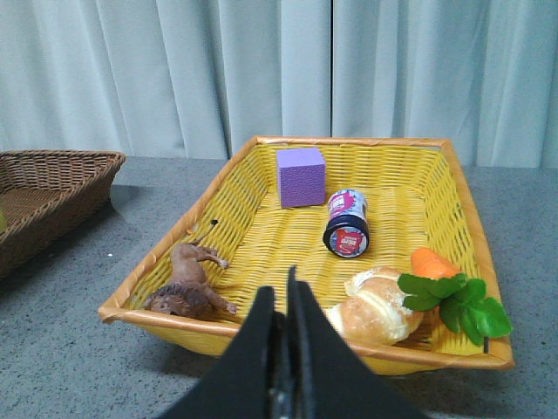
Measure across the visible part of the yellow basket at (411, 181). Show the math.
True size ≈ 33.5 cm
Edge pixels: (137, 266), (472, 199)
Size in the image = √((472 - 137)² + (266 - 199)²) = 342 px
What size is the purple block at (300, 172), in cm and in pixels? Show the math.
True size ≈ 7.7 cm
Edge pixels: (300, 149), (302, 205)
Size in the image = √((302 - 300)² + (205 - 149)²) = 56 px
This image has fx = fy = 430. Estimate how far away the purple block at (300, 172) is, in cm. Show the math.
Distance = focal length · true size / size in the image = 430 · 7.7 / 56 = 59.1 cm
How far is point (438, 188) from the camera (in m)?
0.536
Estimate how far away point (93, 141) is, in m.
0.877
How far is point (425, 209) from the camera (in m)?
0.552
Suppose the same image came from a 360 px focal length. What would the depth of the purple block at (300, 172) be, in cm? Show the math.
Distance = focal length · true size / size in the image = 360 · 7.7 / 56 = 49.5 cm
